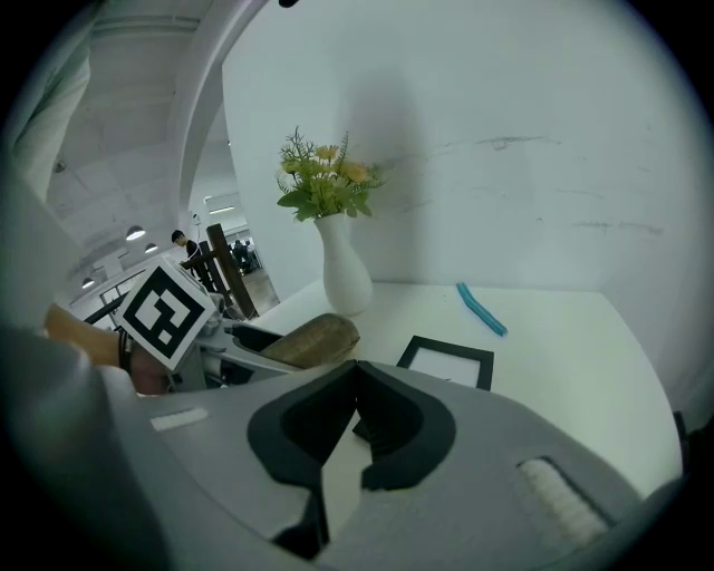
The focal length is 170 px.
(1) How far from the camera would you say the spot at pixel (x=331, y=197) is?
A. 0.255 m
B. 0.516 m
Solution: A
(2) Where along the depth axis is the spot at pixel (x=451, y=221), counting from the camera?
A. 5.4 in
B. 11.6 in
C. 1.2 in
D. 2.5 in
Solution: B
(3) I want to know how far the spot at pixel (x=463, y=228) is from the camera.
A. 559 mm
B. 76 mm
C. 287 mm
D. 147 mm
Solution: C
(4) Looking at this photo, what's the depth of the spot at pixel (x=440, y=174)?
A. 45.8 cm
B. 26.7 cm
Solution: B
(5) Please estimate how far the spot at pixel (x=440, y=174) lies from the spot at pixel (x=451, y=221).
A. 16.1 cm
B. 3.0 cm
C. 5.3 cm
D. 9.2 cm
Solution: D
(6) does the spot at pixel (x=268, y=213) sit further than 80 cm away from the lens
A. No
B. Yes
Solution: A
